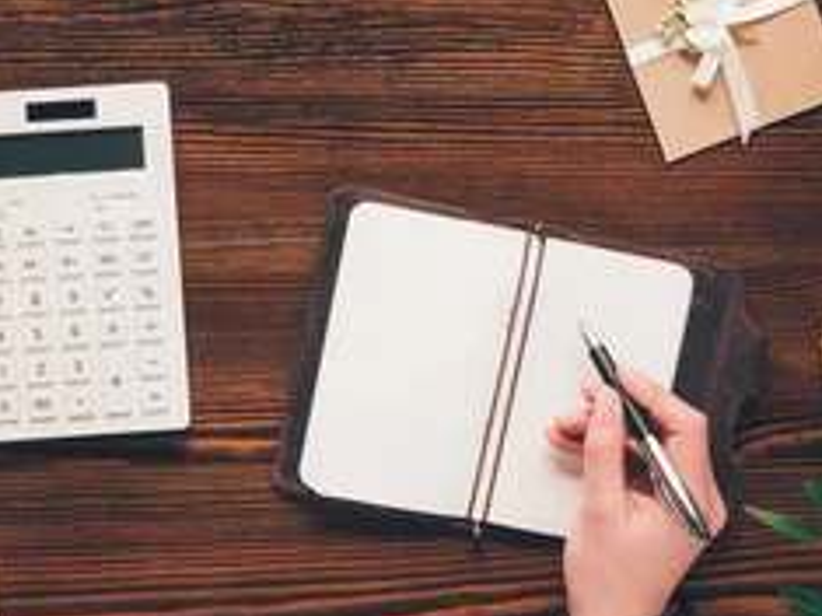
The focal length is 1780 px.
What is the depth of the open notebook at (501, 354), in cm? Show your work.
Endpoints: (303, 339), (734, 424)
Real size ≈ 29.6 cm
Size in the image = √((734 − 303)² + (424 − 339)²) = 439 px
Depth = focal length × real size ÷ size in the image = 1780 × 29.6 ÷ 439 = 120.0 cm
